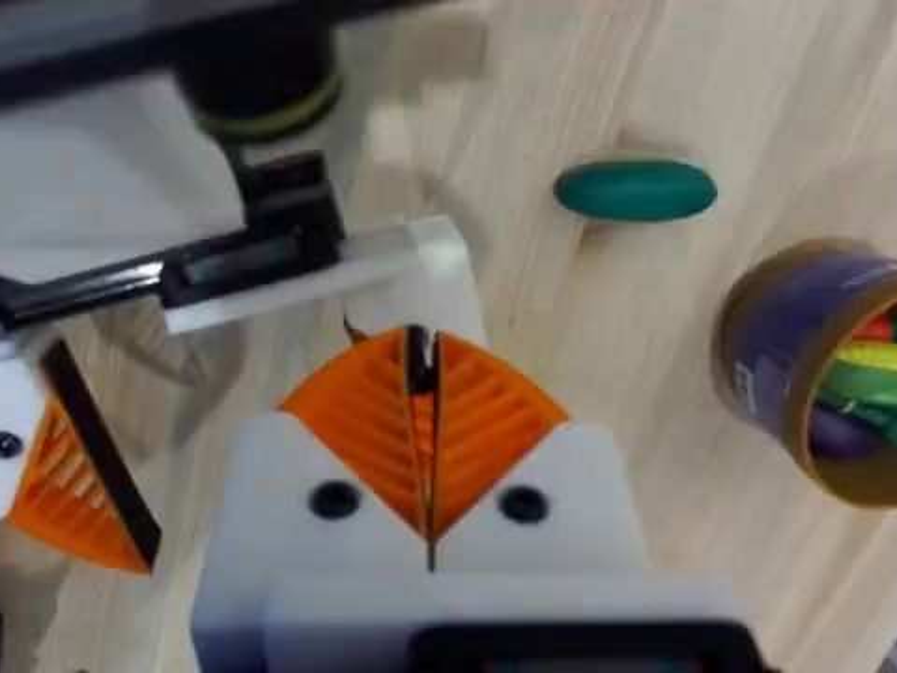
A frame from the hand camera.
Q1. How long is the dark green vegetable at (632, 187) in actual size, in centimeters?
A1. About 8.9 centimeters

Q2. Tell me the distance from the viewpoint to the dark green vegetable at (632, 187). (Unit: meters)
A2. About 0.369 meters

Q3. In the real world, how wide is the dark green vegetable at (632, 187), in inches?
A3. About 1.3 inches

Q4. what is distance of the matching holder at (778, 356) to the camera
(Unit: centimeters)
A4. About 37.8 centimeters

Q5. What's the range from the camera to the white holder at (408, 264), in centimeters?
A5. About 19.3 centimeters

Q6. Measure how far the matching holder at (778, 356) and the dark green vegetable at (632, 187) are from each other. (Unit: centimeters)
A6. About 12.4 centimeters

